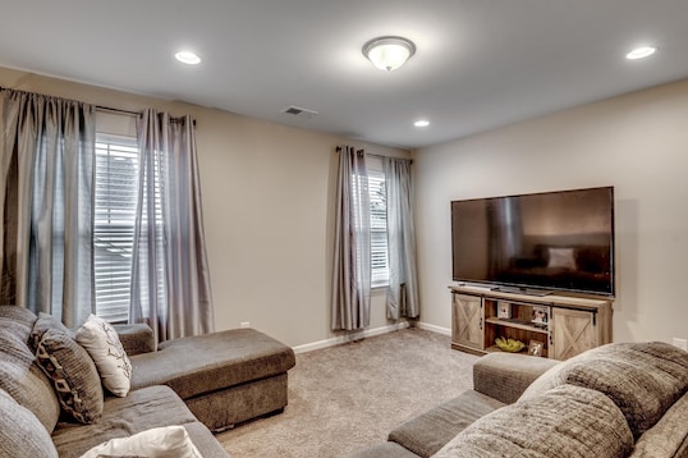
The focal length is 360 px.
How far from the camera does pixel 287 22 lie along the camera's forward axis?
6.97 ft

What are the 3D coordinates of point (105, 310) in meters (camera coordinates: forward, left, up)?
(3.05, 1.96, -0.67)

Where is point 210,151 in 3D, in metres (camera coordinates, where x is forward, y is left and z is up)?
(3.59, 1.30, 0.75)

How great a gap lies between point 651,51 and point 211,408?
3809 millimetres

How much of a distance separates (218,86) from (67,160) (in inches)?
50.0

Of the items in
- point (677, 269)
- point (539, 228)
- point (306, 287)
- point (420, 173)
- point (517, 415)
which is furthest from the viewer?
point (420, 173)

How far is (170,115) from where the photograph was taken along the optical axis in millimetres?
3354

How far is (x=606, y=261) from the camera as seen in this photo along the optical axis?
3.05m

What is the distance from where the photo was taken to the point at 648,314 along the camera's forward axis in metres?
2.98

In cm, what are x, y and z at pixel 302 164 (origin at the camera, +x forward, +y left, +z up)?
(420, 47, 75)

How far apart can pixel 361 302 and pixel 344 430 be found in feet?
6.81

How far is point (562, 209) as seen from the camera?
3.34 metres

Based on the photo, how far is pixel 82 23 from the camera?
2161mm

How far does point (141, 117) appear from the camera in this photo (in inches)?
126

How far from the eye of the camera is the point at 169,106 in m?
3.38

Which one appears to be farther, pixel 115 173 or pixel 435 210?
pixel 435 210

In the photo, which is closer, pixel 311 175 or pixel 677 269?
pixel 677 269

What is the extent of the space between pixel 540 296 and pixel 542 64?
6.91 feet

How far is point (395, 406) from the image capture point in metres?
2.76

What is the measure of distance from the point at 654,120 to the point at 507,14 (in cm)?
200

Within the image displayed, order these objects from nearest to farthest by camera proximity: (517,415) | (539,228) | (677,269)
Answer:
(517,415) → (677,269) → (539,228)

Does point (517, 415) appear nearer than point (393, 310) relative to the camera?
Yes

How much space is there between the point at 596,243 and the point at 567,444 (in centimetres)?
296
